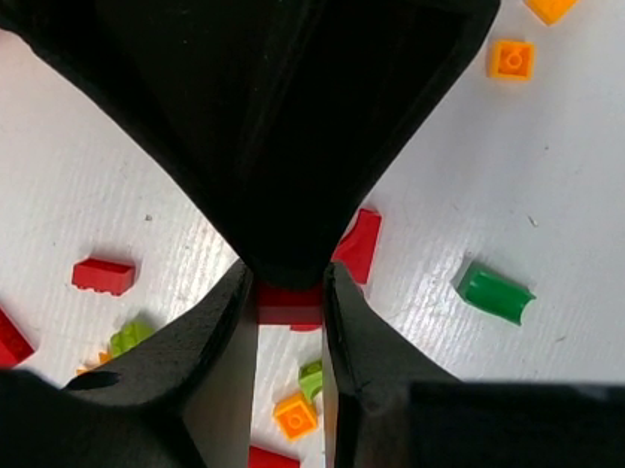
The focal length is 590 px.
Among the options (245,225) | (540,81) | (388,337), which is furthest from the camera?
(540,81)

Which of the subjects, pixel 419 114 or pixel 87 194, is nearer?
pixel 419 114

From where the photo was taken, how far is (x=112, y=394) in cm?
3.4

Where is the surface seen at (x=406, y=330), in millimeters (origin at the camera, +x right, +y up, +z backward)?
(45, -46, -281)

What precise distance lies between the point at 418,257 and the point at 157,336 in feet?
0.65

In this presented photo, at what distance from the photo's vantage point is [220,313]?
10.4 cm

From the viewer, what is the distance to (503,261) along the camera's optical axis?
0.27 metres

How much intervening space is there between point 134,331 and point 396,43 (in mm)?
217

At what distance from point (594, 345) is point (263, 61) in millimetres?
246

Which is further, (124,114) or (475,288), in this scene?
(475,288)

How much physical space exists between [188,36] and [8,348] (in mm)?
234

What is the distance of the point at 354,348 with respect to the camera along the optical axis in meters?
0.09

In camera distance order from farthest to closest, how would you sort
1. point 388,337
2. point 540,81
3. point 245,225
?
point 540,81
point 245,225
point 388,337

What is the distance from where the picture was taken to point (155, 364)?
0.270 ft

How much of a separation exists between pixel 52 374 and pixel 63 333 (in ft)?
0.07

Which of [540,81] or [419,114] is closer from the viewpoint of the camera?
[419,114]

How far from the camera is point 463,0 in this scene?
78mm

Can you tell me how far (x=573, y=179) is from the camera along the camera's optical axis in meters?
0.27

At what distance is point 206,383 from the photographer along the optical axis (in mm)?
72

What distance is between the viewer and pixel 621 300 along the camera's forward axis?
275 mm

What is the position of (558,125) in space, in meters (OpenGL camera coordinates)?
(0.113, 0.049, -0.263)

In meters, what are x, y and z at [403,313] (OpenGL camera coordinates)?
(0.043, -0.038, -0.279)

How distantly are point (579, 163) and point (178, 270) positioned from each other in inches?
7.62
